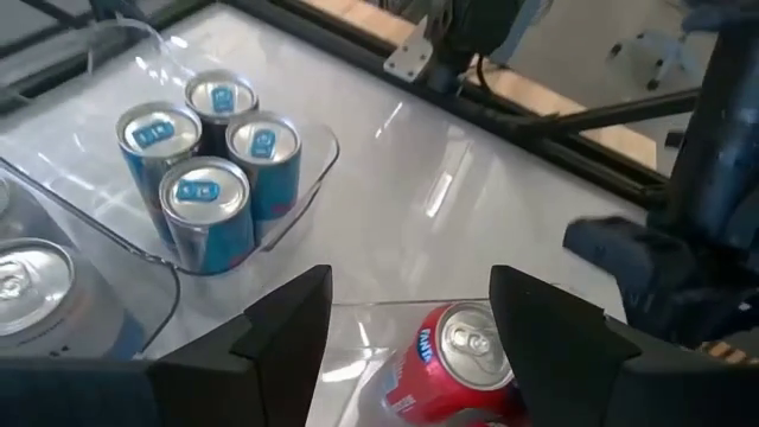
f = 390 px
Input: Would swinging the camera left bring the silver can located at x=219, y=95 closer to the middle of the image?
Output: yes
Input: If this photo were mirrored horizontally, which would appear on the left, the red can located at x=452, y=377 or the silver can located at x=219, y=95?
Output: the red can
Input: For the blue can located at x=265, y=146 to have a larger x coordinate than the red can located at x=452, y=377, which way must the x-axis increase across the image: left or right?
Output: left
